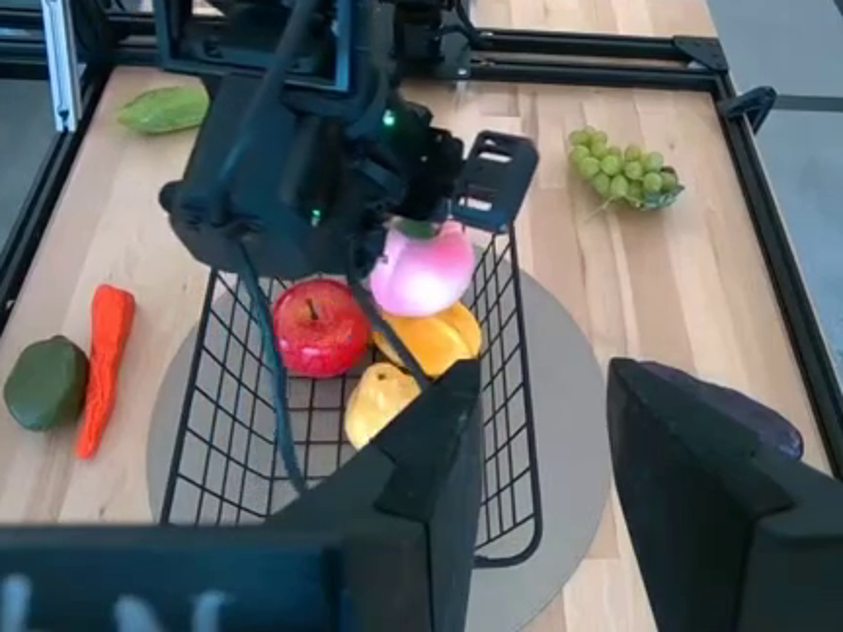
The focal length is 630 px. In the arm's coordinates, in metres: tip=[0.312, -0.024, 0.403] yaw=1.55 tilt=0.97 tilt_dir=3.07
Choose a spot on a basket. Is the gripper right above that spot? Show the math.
Basket: at (227, 465)
Where the gripper would land: (445, 629)
Gap right in the picture ≈ -0.168 m
Gap up in the picture ≈ 0.105 m
Picture right, in the arm's axes = (cos(yaw), sin(yaw)) = (cos(1.55), sin(1.55)) = (0.021, 1.000)
Picture up, in the arm's axes = (-sin(yaw), cos(yaw)) = (-1.000, 0.021)
Move = gap right · picture right + gap up · picture up = -0.168 · (0.021, 1.000) + 0.105 · (-1.000, 0.021) = (-0.109, -0.166) m
New position = tip + move = (0.312, -0.024) + (-0.109, -0.166) = (0.203, -0.190) m
Distance to move = √((-0.109)² + (-0.166)²) = 0.199 m
Lined up (within 0.02 m)? 0.199 ≥ 0.02, so no
